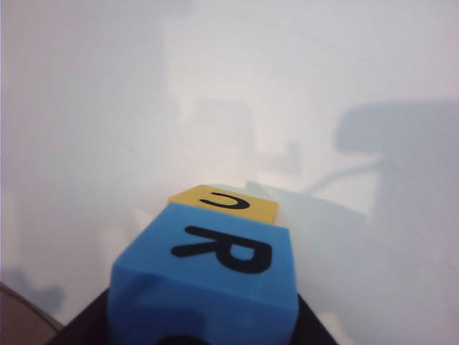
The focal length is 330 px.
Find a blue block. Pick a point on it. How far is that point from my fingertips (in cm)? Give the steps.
Where the fingertips would meet: at (203, 298), depth ≈ 9.6 cm
Blue block: at (208, 276), depth ≈ 8.9 cm
Forward = object depth − fingertip depth = 8.9 − 9.6 = -0.7 cm
Right of the fingertips ≈ 0.2 cm
Down from the fingertips ≈ -0.9 cm
Distance = √(forward² + right² + down²) = √((-0.7)² + 0.2² + (-0.9)²) = 1.2 cm
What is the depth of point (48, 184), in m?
0.23
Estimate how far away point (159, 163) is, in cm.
20.6
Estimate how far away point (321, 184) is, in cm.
18.5
